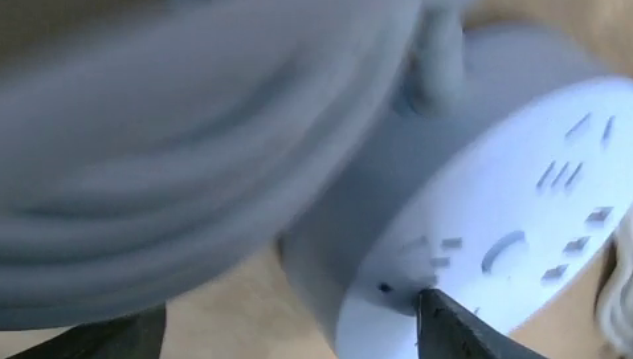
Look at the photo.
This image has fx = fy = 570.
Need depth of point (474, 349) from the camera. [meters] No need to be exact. 0.10 m
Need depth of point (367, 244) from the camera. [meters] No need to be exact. 0.12 m
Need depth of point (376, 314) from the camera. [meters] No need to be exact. 0.14 m
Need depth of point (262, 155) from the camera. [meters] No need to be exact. 0.11 m
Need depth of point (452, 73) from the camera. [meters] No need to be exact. 0.12 m
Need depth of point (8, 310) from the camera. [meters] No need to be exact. 0.10 m
